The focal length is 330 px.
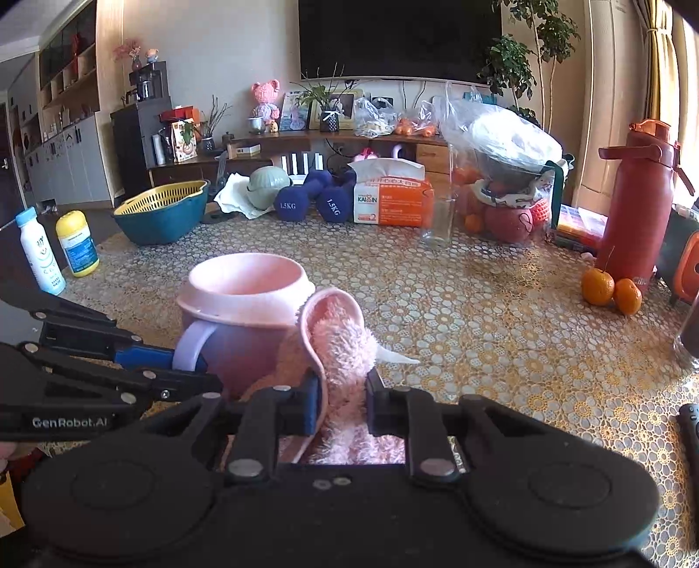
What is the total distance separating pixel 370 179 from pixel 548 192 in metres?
0.303

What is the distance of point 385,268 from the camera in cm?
43.1

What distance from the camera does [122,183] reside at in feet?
8.227

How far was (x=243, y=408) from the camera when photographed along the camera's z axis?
8.6 centimetres

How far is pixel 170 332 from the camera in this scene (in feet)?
1.086

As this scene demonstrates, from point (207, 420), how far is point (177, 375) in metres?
0.089

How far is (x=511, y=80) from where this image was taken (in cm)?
123.5

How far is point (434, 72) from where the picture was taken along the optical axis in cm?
146.3

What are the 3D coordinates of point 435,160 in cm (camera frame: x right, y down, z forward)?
(47.7, -71.1, 153.0)

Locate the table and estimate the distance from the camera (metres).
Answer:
(481, 315), 0.345 metres

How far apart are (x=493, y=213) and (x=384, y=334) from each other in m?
0.311

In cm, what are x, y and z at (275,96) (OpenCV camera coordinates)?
(-45.7, -135.3, 184.8)

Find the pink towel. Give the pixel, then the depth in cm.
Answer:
(339, 345), 13.4 cm

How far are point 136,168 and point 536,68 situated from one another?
2.934 m

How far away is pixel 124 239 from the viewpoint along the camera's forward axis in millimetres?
569

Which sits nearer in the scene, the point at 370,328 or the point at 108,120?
the point at 370,328

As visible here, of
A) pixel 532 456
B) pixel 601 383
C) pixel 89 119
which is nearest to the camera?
pixel 532 456

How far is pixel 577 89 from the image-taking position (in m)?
1.126

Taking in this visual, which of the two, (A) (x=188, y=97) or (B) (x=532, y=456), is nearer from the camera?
(B) (x=532, y=456)
